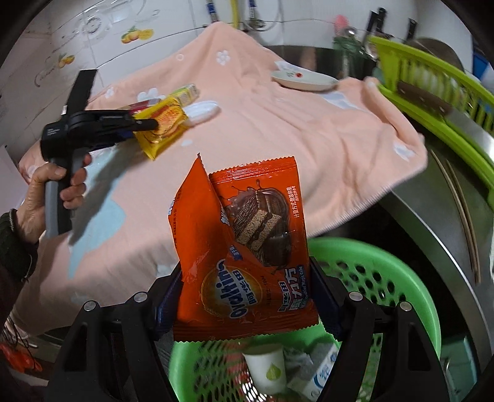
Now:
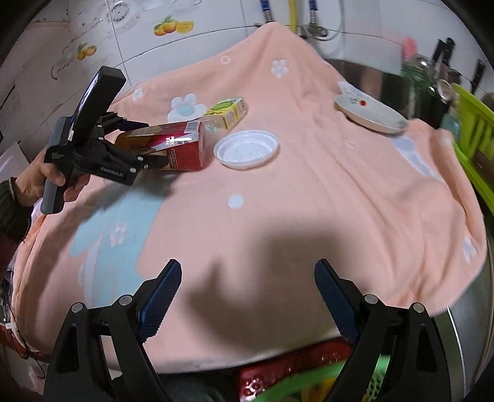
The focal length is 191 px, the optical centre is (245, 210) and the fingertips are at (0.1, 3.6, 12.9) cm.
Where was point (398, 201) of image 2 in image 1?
[318, 124]
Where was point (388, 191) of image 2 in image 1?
[308, 117]
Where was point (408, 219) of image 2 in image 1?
[327, 132]
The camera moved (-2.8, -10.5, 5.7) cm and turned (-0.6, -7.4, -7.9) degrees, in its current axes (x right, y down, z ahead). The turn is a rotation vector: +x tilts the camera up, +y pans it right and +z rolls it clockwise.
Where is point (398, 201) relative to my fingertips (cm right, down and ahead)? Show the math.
Match in image 1: (318, 124)
Lens distortion: too large to triangulate
Depth ≈ 16.6 cm
Right of the camera ≈ 17.5 cm
Down from the camera ≈ -1.0 cm
Offset = (right, down, depth) - fingertips = (17.5, -1.0, 16.6) - (0.1, 3.6, 12.9) = (17.4, -4.6, 3.7) cm
Between the fingers? no
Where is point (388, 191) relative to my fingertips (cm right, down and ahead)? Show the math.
Match in image 1: (308, 117)
Lens distortion: too large to triangulate
Depth ≈ 18.4 cm
Right of the camera ≈ 17.5 cm
Down from the camera ≈ -2.3 cm
Offset = (right, down, depth) - fingertips = (17.5, -2.3, 18.4) - (0.1, 3.6, 12.9) = (17.4, -5.9, 5.5) cm
Between the fingers? no
